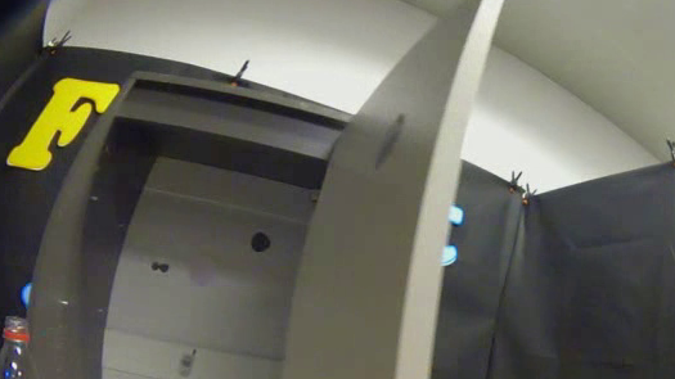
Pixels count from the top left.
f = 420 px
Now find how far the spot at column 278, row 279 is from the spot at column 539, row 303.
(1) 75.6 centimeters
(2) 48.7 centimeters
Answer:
1
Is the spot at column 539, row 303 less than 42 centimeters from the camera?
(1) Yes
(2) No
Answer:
2
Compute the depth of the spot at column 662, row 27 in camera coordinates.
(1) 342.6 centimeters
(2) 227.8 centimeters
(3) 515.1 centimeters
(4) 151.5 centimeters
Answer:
4
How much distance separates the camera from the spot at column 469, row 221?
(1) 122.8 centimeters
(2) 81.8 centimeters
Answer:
1
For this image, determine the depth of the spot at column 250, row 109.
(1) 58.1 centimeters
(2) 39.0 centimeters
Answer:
1
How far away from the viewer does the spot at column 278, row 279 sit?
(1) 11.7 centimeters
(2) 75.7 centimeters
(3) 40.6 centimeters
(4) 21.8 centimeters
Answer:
2
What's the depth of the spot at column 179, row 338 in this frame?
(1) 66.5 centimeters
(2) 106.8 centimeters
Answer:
1
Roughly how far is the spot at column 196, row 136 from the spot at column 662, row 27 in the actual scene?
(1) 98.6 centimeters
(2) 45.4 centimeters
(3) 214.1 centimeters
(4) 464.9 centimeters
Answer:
3
